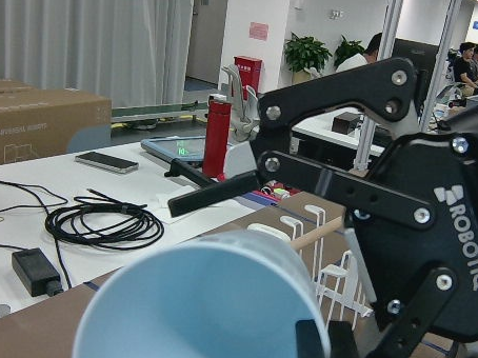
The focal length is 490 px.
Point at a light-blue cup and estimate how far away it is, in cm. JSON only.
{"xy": [193, 320], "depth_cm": 20.1}
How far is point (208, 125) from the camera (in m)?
1.390
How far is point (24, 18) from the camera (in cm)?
340.0
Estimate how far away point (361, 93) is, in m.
0.181
